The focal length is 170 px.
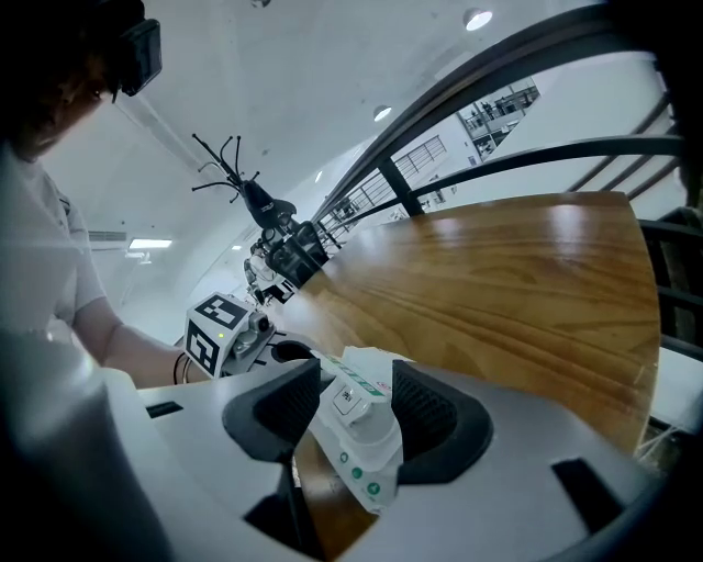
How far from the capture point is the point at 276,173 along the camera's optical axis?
3.517 m

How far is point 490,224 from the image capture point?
0.248 meters

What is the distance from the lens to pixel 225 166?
65.0 centimetres

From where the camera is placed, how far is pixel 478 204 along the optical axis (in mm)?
317

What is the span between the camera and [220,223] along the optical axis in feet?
11.394

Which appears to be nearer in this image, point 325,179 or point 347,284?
point 347,284

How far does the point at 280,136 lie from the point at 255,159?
81.4 cm

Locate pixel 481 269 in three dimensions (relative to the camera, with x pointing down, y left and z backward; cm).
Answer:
(-1.5, -18.3, -20.3)

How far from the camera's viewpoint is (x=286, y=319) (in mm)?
626

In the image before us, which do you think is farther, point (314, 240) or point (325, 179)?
point (325, 179)

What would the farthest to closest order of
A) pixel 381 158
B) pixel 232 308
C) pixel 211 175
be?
1. pixel 211 175
2. pixel 381 158
3. pixel 232 308

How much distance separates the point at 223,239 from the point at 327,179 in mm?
3374

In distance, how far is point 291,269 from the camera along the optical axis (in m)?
1.291

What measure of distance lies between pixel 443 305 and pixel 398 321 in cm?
7.1

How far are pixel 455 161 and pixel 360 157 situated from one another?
7137 millimetres

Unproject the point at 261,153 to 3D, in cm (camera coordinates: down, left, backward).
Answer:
(-297.1, 212.8, -303.8)

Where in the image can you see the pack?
[360,437]

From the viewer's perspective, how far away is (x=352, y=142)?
3.989 m
